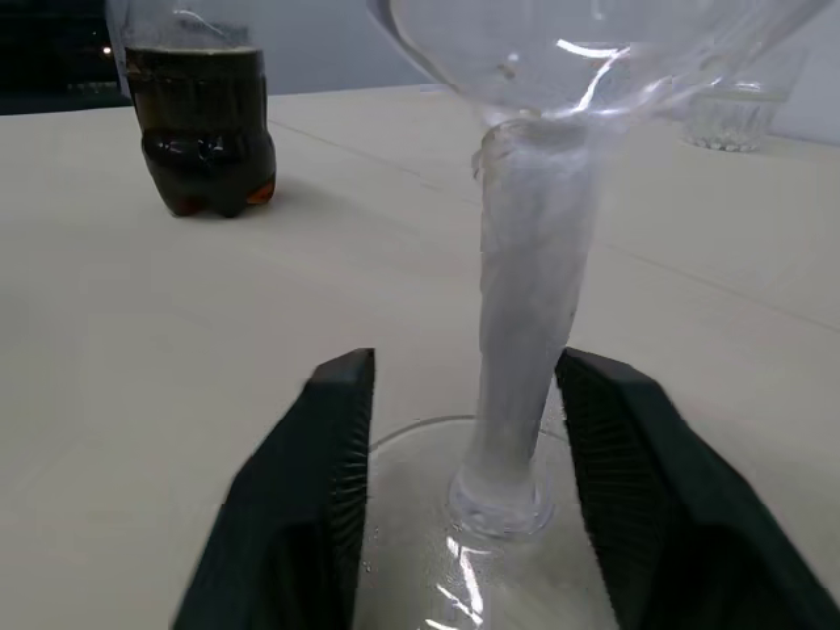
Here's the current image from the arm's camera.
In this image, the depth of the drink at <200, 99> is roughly 24.2 centimetres.
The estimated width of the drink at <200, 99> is 5.9 centimetres.
